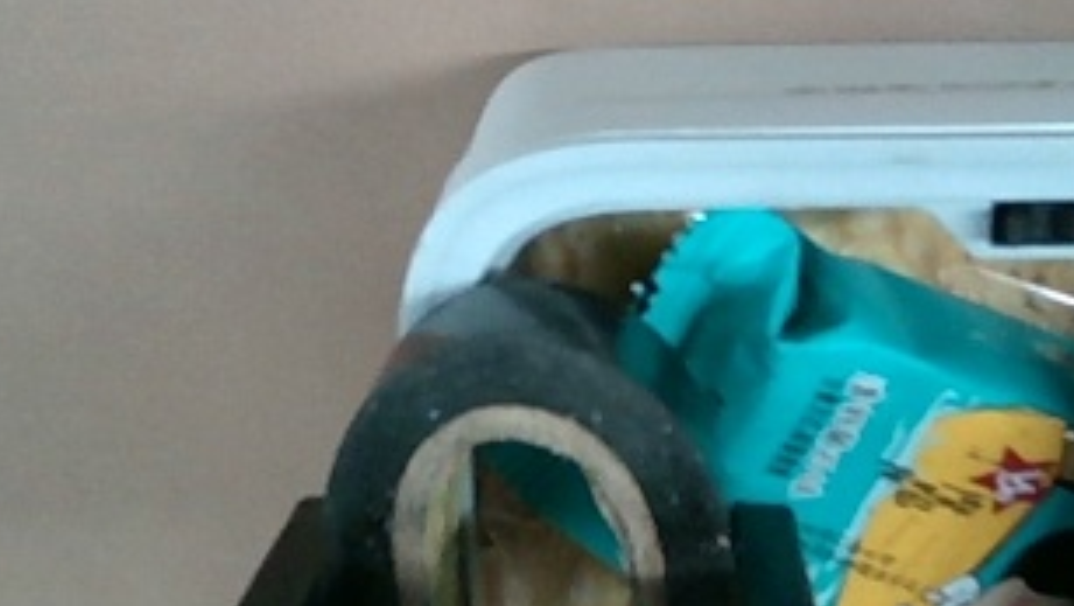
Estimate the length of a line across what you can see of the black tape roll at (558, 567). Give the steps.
Real span ≈ 4.0 cm
Opposite edges: (355, 591), (730, 547)
Apparent span = sqrt((730 - 355)^2 + (591 - 547)^2) = 378 px
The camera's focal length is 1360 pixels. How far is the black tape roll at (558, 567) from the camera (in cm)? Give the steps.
Distance from the camera = focal length * real span / apparent span = 1360 * 4.0 / 378 = 14.4 cm
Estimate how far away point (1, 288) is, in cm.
26.6
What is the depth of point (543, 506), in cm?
18.2
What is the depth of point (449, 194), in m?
0.159
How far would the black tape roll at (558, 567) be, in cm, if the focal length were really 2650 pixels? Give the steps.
Distance from the camera = focal length * real span / apparent span = 2650 * 4.0 / 378 = 28.0 cm
